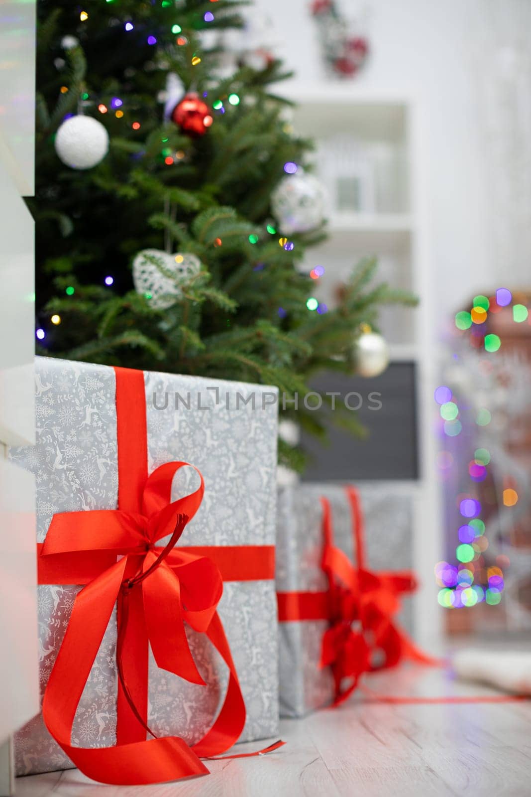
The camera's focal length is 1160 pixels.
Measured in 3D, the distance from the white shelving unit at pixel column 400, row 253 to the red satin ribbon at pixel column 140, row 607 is 1.91 metres.
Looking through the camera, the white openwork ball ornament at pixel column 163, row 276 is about 1.38 metres away.
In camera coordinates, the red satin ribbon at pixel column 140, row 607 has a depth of 1.14 metres.
